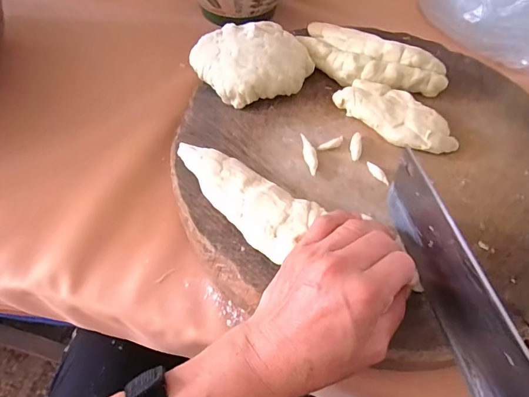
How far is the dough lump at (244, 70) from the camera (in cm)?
38.6
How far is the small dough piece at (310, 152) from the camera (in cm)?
34.1
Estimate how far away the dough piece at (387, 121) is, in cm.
36.0
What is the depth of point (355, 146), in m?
0.343
